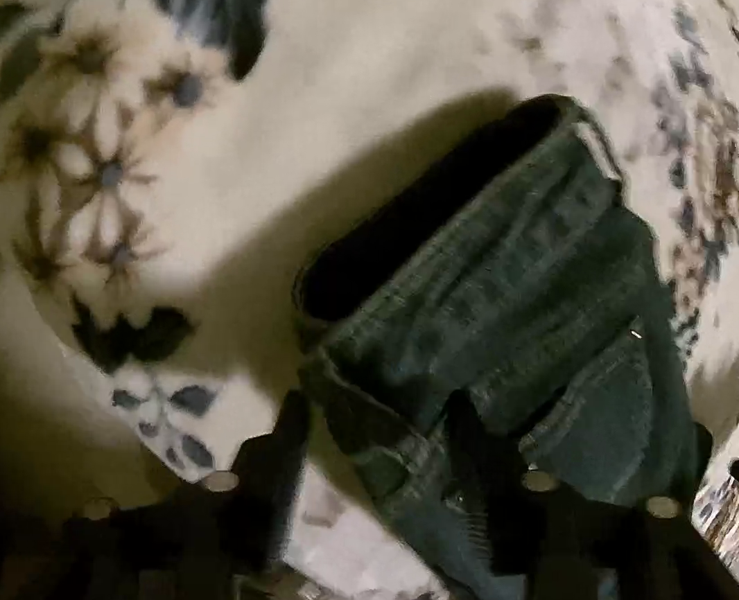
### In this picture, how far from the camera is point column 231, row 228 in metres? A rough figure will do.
0.15 m

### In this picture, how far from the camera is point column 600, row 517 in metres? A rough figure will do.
0.06 m

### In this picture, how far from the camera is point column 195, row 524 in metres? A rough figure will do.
0.06 m

